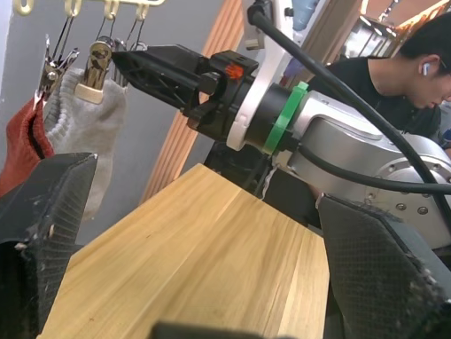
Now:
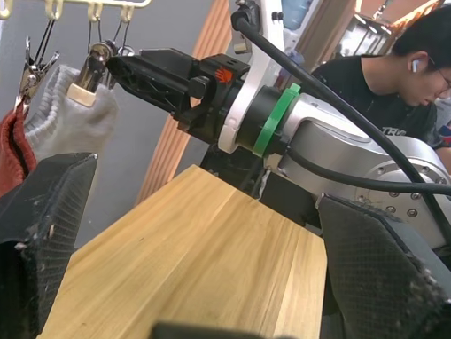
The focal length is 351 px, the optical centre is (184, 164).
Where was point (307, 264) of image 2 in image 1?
[312, 264]
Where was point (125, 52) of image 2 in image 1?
[139, 48]
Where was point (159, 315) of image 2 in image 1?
[165, 312]
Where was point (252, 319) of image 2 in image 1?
[257, 319]
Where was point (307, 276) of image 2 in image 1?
[311, 276]
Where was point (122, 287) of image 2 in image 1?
[129, 284]
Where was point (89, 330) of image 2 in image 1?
[96, 325]
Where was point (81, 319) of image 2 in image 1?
[89, 313]
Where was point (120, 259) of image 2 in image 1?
[126, 256]
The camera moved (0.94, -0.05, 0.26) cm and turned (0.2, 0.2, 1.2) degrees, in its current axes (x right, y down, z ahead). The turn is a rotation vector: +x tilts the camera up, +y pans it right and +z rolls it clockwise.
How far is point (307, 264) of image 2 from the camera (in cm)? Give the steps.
In image 1: (312, 264)
Lens distortion: small
Corrected for the turn = (312, 264) rotated by (-0.2, -0.2, -1.2) degrees = (313, 263)
Shift in x = 313 - 307 = 6 px, too small to triangulate
Depth ≈ 58.4 cm
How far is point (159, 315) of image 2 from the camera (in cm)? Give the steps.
In image 1: (165, 312)
Lens distortion: small
Corrected for the turn = (165, 312) rotated by (-0.2, -0.2, -1.2) degrees = (167, 314)
Shift in x = 167 - 159 = 8 px, too small to triangulate
Depth ≈ 40.6 cm
